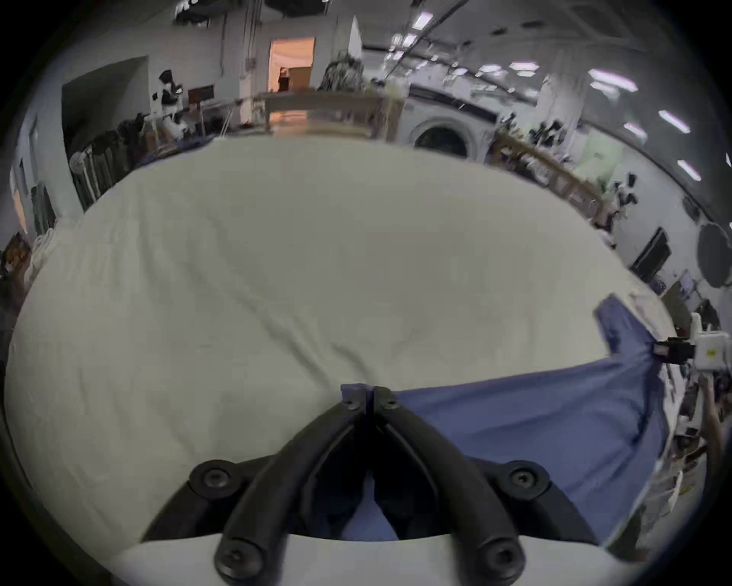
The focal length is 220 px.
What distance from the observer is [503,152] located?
107.3 centimetres

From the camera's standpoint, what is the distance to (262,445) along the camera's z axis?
12.7 cm

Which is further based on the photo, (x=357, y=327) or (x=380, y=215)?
(x=380, y=215)

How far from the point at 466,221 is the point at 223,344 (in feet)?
1.451

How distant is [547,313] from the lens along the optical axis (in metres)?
0.265

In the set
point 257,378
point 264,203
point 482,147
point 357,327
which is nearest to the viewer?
point 257,378

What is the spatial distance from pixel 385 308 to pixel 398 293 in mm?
28

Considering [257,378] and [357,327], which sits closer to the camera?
[257,378]

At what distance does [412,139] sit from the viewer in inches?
41.60

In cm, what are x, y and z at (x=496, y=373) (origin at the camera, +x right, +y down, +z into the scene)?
(13.7, 8.4, 19.2)

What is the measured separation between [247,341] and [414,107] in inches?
53.62

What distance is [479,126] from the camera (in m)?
0.945

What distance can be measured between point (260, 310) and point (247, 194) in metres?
0.278

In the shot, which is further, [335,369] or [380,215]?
[380,215]

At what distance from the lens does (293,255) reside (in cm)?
25.5

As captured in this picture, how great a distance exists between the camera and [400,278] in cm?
25.9

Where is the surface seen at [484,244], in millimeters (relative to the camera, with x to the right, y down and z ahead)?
(213, -89, 349)

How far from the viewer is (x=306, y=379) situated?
0.166 metres

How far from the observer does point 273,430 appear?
0.446 feet

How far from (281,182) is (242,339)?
348 mm

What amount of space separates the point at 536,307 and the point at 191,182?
75.5cm

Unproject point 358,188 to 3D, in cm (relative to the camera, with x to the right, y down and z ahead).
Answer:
(-1.7, -21.1, 40.3)

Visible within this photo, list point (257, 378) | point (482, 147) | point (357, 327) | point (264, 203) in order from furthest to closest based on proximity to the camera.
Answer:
point (482, 147)
point (264, 203)
point (357, 327)
point (257, 378)
